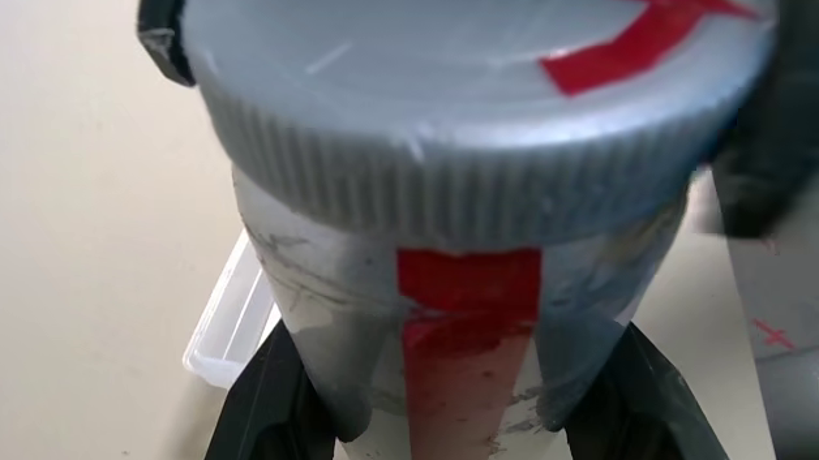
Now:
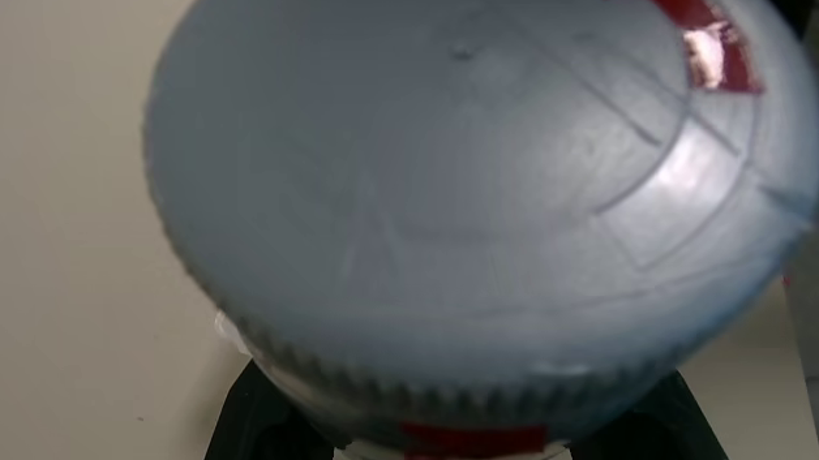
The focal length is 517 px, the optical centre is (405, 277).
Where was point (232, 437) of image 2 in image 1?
on the gripper
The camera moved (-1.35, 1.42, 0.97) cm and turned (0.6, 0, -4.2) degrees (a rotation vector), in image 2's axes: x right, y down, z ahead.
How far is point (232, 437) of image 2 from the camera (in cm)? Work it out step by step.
In image 1: it moves with the camera, so can't triangulate
Depth by eye ≈ 8.1 cm
